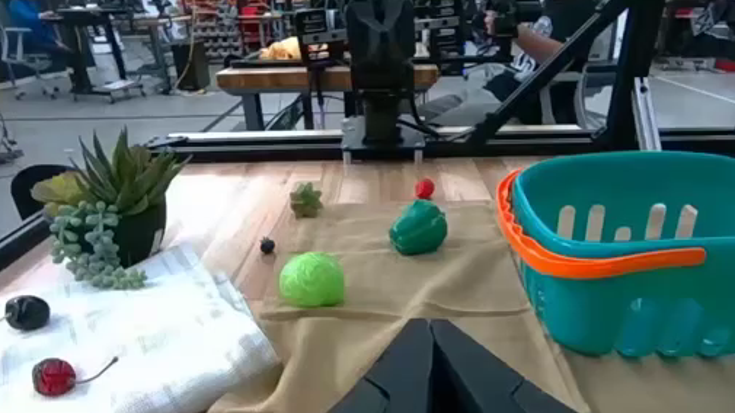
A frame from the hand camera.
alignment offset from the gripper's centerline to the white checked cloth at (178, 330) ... 15.9 centimetres left, 10.0 centimetres down
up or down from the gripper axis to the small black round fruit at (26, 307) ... down
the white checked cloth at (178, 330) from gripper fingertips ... 26.7 centimetres
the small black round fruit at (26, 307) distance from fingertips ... 34.0 centimetres
